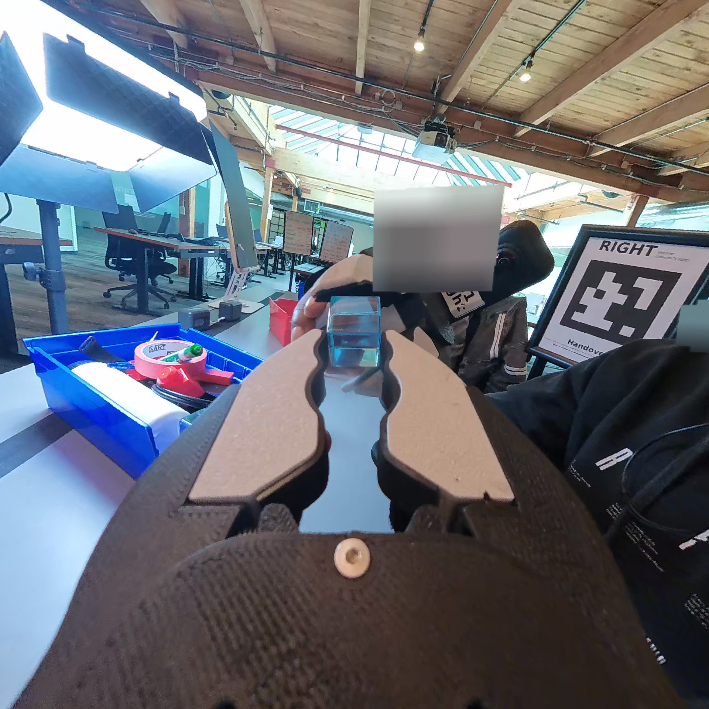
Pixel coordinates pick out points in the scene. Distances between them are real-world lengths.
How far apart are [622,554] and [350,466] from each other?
30.1 cm

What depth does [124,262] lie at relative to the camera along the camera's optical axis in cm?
308.4

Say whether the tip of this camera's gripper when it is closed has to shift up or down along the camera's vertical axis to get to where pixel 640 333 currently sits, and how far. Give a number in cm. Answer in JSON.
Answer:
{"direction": "up", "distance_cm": 3.3}

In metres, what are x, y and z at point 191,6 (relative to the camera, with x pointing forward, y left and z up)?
(3.575, 1.960, 4.188)

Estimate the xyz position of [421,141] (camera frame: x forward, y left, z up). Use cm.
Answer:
(412.3, -92.4, 294.5)

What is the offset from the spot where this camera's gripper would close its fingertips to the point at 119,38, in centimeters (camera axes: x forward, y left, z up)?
(19.3, 26.6, 35.0)

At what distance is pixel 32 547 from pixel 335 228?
256.1 cm

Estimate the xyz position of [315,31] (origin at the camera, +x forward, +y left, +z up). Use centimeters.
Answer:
(355.6, 46.6, 386.5)

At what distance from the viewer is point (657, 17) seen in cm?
248.7

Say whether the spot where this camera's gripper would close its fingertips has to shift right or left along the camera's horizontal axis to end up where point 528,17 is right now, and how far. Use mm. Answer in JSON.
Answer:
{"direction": "right", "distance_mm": 1657}

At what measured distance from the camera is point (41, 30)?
0.957ft

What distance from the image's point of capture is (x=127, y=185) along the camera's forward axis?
4.677m

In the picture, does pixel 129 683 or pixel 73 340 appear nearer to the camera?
pixel 129 683

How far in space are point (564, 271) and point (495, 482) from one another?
81.1 cm

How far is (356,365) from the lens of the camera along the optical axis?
0.465 ft

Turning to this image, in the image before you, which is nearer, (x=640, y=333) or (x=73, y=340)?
(x=73, y=340)

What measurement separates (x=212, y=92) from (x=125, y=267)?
3.583 metres

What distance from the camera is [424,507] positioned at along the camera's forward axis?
0.061 metres

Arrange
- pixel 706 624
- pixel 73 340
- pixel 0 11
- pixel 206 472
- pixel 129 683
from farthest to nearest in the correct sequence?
pixel 73 340
pixel 0 11
pixel 706 624
pixel 206 472
pixel 129 683

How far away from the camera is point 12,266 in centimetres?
356.6

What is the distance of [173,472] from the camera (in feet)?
0.220

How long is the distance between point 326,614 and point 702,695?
330 millimetres

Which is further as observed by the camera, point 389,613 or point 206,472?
point 206,472

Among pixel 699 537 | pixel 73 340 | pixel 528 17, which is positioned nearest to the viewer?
pixel 699 537

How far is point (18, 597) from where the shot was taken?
0.227 meters

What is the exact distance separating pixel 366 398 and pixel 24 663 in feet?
1.764

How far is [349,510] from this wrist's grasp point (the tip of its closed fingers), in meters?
0.299
